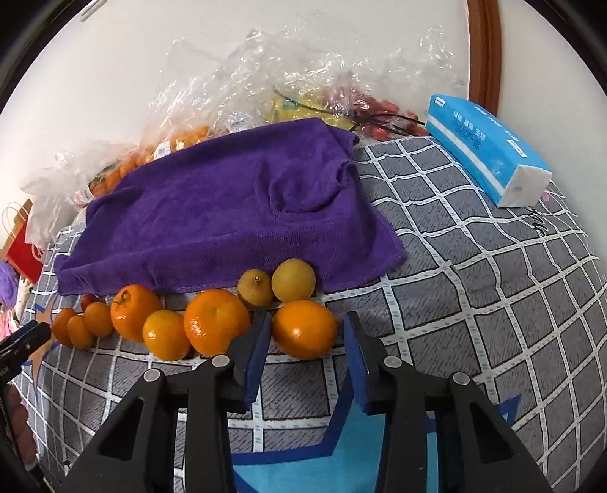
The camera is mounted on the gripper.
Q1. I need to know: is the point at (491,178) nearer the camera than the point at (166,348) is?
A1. no

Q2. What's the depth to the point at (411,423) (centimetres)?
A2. ~4.6cm

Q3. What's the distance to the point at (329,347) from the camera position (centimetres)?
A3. ~11.4cm

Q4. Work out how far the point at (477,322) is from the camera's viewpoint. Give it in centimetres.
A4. ~10.6cm

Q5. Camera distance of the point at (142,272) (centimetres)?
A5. ~15.1cm

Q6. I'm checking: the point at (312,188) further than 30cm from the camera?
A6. no

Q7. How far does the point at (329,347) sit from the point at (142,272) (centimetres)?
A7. ~15.0cm

